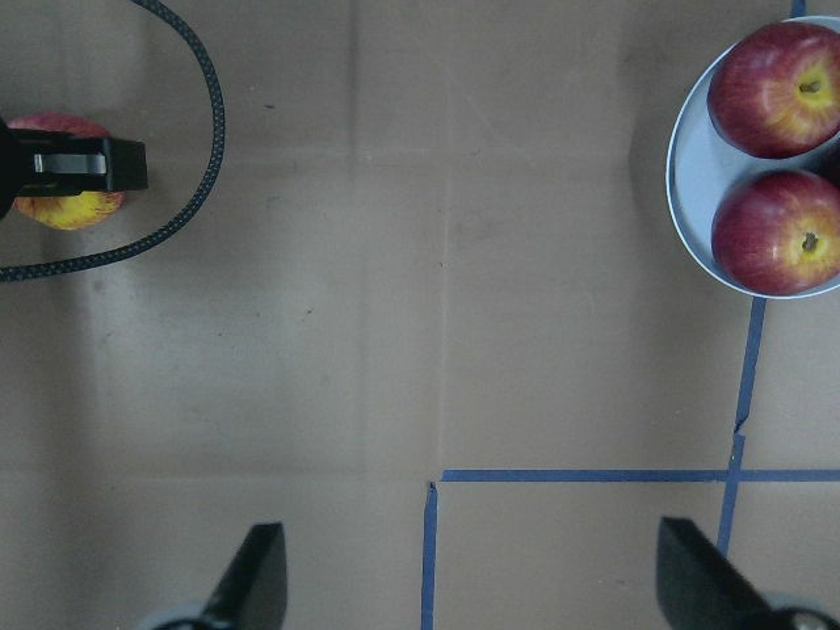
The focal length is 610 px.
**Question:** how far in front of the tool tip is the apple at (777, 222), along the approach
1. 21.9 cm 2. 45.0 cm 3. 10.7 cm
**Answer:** 1

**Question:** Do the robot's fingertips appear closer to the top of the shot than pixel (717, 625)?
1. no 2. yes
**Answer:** 2

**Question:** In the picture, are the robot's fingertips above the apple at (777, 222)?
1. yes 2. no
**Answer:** 2

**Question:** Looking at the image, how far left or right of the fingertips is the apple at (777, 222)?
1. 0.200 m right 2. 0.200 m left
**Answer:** 1

